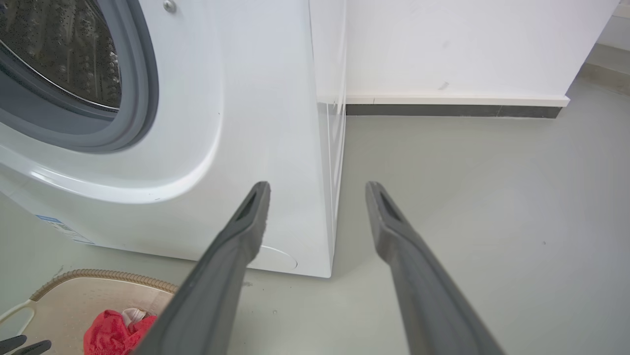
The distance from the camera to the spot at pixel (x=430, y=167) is 66 cm.
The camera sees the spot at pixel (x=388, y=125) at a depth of 80 cm.
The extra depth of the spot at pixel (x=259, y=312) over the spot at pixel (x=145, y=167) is 13 cm.
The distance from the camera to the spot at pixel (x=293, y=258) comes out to 41 cm.
